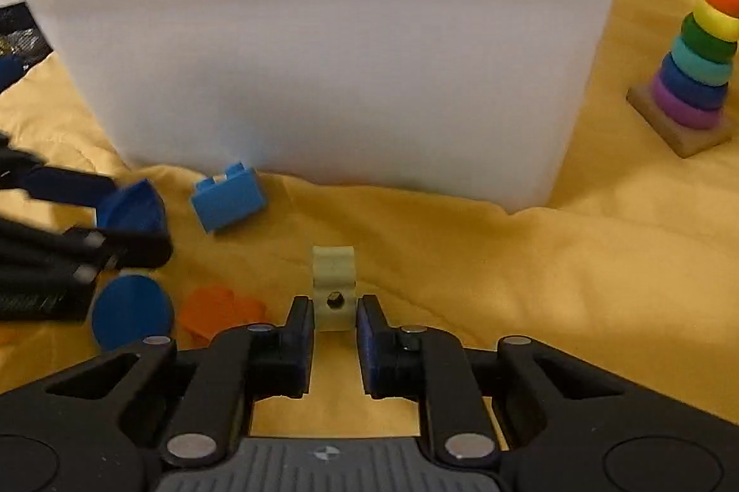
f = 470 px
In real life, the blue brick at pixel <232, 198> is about 0.031 m long.
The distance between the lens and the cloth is 0.166 m.
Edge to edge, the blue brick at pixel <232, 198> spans 0.021 m.
